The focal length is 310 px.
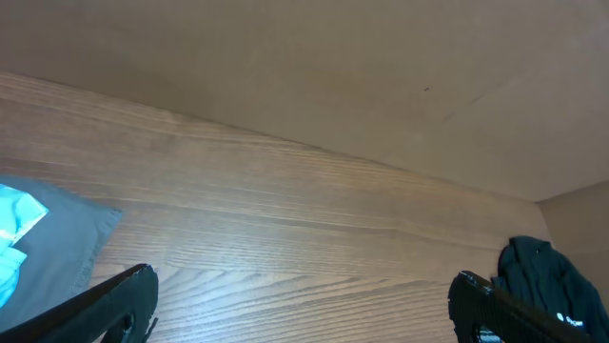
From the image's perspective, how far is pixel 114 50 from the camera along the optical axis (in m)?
0.390

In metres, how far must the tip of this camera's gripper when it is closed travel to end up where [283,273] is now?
0.422

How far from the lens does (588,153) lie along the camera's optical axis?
0.682 meters

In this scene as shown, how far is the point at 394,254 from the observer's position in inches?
24.54

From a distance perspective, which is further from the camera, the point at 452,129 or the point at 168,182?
the point at 452,129

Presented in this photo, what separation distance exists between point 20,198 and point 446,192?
0.814m

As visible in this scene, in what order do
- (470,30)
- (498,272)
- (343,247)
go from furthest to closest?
(498,272), (343,247), (470,30)

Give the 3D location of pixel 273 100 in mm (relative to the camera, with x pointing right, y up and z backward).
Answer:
(-51, 114, -490)

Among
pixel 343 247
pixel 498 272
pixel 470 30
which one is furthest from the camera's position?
pixel 498 272

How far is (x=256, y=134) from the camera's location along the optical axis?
1.917ft

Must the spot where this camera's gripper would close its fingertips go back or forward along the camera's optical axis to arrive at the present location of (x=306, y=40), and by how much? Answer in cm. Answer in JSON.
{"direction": "forward", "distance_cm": 28.5}

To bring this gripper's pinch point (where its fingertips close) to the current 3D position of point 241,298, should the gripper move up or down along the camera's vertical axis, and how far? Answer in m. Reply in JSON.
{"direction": "down", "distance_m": 0.150}

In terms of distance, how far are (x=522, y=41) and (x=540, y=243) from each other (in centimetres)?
72.8

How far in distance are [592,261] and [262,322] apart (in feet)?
3.169

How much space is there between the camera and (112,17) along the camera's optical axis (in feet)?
1.132

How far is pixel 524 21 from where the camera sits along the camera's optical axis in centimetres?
35.8

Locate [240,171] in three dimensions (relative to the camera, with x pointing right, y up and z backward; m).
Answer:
(-0.113, 0.001, -0.535)

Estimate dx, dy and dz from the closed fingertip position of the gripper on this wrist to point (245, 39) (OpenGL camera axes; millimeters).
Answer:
(-72, 197, -282)

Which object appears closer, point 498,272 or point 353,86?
point 353,86

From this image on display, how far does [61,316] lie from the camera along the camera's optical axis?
61 millimetres

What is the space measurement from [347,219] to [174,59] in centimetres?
40.3

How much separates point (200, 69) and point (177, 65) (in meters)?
0.030

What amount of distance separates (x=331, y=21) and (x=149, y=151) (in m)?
0.329

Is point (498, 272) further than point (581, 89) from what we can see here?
Yes

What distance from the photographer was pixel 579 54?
410 mm

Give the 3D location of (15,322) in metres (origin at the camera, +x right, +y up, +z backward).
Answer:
(-0.271, -0.140, -0.287)

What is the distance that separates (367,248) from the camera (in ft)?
1.964
